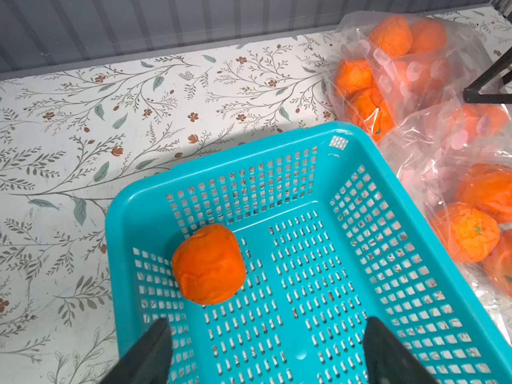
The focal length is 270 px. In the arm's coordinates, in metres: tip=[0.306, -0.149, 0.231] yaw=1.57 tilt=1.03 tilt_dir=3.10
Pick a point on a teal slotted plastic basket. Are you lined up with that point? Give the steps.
Teal slotted plastic basket: pixel (344, 254)
Where the gripper would land, going straight down: (251, 347)
Error right in the image: about 0.111 m
Error up in the image: about 0.092 m
Image right, in the arm's axes = (cos(yaw), sin(yaw)) = (cos(1.57), sin(1.57)) = (0.001, 1.000)
Image up, in the arm's axes = (-sin(yaw), cos(yaw)) = (-1.000, 0.001)
Move = error right * image right + error up * image up = 0.111 * (0.001, 1.000) + 0.092 * (-1.000, 0.001) = (-0.092, 0.111) m
New position = tip + move = (0.306, -0.149) + (-0.092, 0.111) = (0.214, -0.038) m
Length of the move = sqrt((-0.092)^2 + 0.111^2) = 0.144 m
Lined up (within 0.02 m)? 0.144 >= 0.02, so no
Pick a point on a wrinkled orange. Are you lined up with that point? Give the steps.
Wrinkled orange: pixel (467, 230)
Where the gripper would land, going straight down: (251, 347)
Error right in the image: about 0.244 m
Error up in the image: about 0.106 m
Image right, in the arm's axes = (cos(yaw), sin(yaw)) = (cos(1.57), sin(1.57)) = (0.001, 1.000)
Image up, in the arm's axes = (-sin(yaw), cos(yaw)) = (-1.000, 0.001)
Move = error right * image right + error up * image up = 0.244 * (0.001, 1.000) + 0.106 * (-1.000, 0.001) = (-0.106, 0.244) m
New position = tip + move = (0.306, -0.149) + (-0.106, 0.244) = (0.200, 0.095) m
Length of the move = sqrt((-0.106)^2 + 0.244^2) = 0.266 m
Lined up (within 0.02 m)? 0.266 >= 0.02, so no
